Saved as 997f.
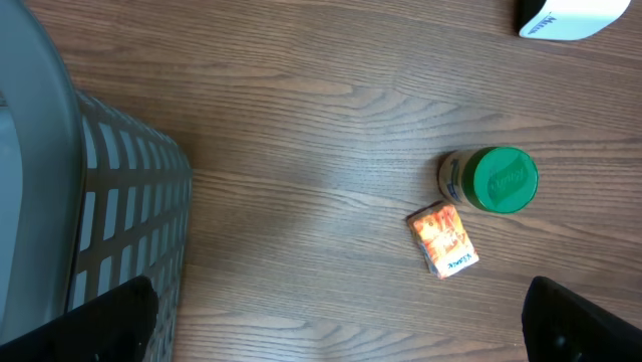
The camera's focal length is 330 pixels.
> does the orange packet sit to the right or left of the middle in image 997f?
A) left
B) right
B
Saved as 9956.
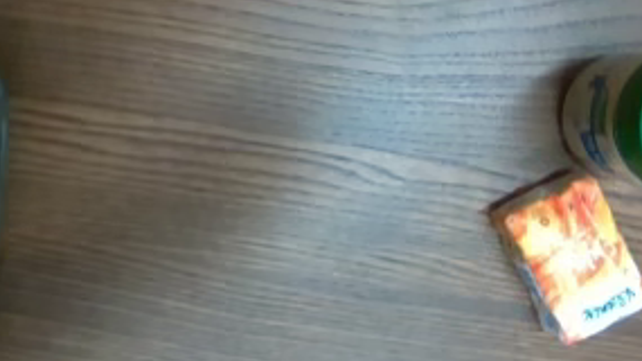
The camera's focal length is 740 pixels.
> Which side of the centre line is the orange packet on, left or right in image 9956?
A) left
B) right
B
